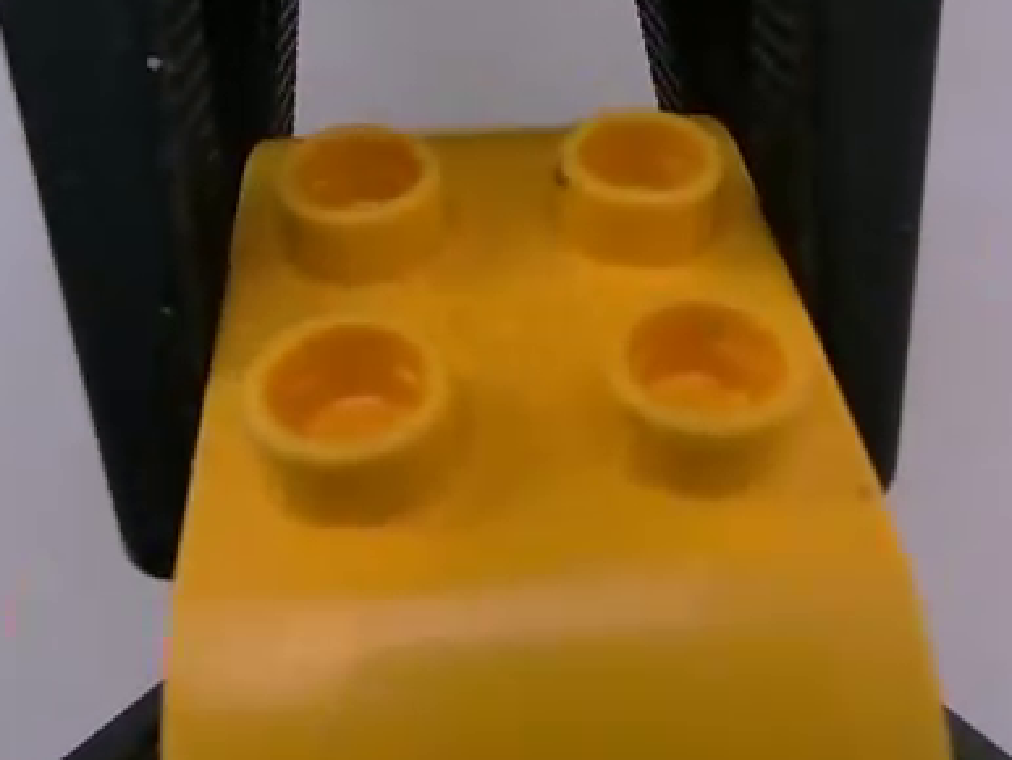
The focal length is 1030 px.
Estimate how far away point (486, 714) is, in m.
0.05
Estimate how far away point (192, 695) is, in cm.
4.7
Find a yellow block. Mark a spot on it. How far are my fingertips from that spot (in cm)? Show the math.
Where the fingertips would meet: at (529, 732), depth ~ 9.5 cm
Yellow block: at (551, 682), depth ~ 4.7 cm
Forward = object depth - fingertip depth = 4.7 - 9.5 = -4.8 cm
Right of the fingertips ~ 0.1 cm
Down from the fingertips ~ -2.0 cm
Total distance = sqrt(forward**2 + right**2 + down**2) = sqrt((-4.8)**2 + 0.1**2 + (-2.0)**2) = 5.2 cm
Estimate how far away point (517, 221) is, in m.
0.07
